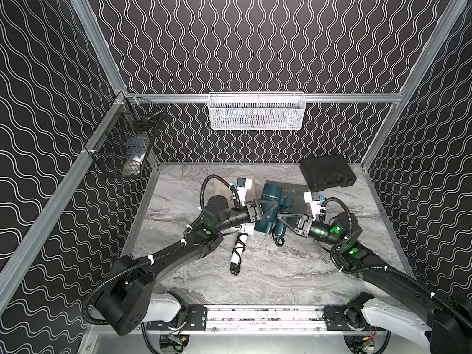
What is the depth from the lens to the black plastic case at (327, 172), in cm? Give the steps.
Edge pixels: (305, 176), (349, 167)
Real size ≈ 24.1 cm
Size in pixels = √((349 − 305)² + (176 − 167)²) = 45 px
Focal length ≈ 220 px
Depth = focal length × real size ÷ size in pixels = 220 × 24.1 ÷ 45 = 117.8 cm
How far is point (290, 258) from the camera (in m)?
0.896
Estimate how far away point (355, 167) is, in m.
1.223
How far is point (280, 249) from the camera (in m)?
0.920
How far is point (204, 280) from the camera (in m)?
0.850
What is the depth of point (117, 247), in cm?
93.1
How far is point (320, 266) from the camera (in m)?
0.876
